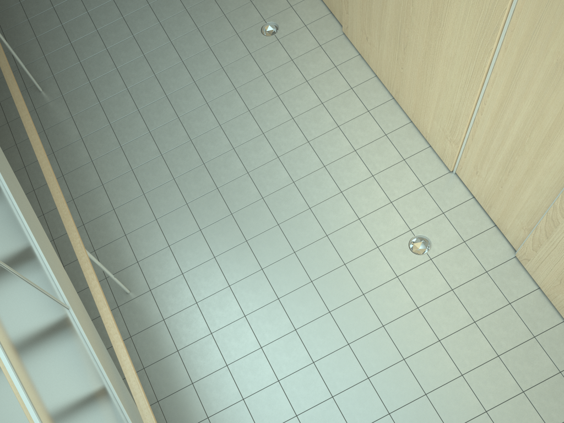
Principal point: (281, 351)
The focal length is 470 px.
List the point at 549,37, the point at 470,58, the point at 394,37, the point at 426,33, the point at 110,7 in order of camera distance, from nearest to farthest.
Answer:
the point at 549,37
the point at 470,58
the point at 426,33
the point at 394,37
the point at 110,7

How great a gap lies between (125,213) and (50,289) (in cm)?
190

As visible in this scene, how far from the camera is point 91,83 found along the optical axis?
4972mm

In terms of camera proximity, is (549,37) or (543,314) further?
(543,314)

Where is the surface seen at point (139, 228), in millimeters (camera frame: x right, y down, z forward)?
(-1340, -1151, 4388)

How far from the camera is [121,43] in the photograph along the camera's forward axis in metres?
5.08

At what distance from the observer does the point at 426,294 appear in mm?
3867

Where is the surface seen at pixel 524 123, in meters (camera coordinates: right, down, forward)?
(1.60, -1.51, 3.10)

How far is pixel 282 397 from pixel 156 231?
198 centimetres

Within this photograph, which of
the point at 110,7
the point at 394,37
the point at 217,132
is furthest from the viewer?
the point at 110,7

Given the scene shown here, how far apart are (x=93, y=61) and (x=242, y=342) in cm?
367

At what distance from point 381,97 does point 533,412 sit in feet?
10.5

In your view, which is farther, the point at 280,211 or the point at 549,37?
the point at 280,211

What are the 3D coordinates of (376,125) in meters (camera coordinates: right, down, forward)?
(0.89, -2.12, 4.39)

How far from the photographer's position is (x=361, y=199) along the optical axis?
4.19 metres

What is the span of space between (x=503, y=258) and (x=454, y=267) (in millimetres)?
404

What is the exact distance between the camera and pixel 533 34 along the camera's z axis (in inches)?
106

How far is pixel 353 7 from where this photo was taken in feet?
14.2

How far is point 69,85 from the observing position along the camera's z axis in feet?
16.4

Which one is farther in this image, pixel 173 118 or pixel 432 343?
pixel 173 118

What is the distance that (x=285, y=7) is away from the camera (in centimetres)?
495

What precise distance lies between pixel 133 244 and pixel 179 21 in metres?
2.71

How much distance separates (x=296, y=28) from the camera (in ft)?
15.9
